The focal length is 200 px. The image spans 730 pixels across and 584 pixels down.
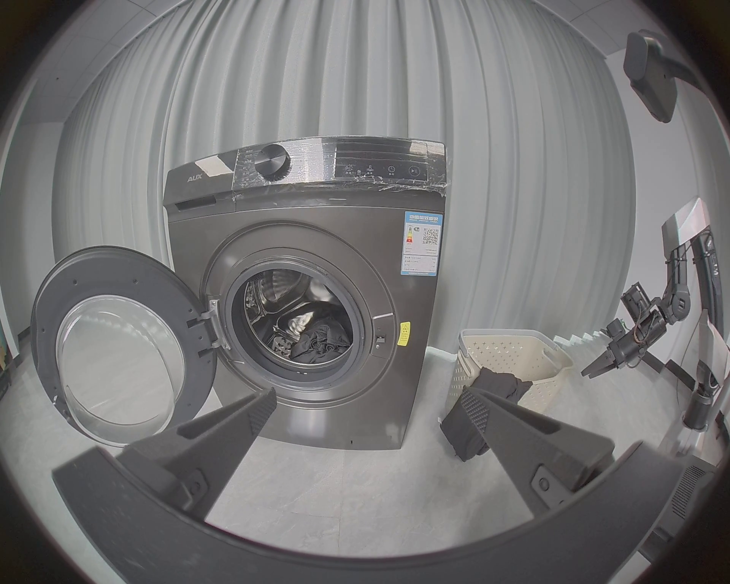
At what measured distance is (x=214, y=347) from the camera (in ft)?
1.321

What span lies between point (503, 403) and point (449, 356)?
112.6cm

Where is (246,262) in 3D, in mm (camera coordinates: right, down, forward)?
(-241, -59, 366)

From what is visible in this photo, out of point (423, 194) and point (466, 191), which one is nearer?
point (423, 194)

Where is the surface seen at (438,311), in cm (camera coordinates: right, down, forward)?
(40.8, 11.3, 105.4)

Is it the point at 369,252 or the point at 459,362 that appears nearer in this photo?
the point at 369,252

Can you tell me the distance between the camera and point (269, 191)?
1.011 ft

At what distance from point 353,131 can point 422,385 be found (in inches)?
47.10

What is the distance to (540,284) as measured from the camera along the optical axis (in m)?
0.952

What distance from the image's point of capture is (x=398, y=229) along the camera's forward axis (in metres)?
0.331

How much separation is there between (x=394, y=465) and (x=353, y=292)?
598 millimetres

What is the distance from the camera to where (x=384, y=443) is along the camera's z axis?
0.537 metres

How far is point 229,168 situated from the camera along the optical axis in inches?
11.57

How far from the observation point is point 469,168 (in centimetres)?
77.5

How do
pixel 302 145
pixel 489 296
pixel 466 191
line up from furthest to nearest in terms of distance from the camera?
pixel 489 296
pixel 466 191
pixel 302 145

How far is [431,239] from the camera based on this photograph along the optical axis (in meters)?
0.335

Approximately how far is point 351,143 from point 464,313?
96.4 cm

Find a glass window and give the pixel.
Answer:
[122,346]
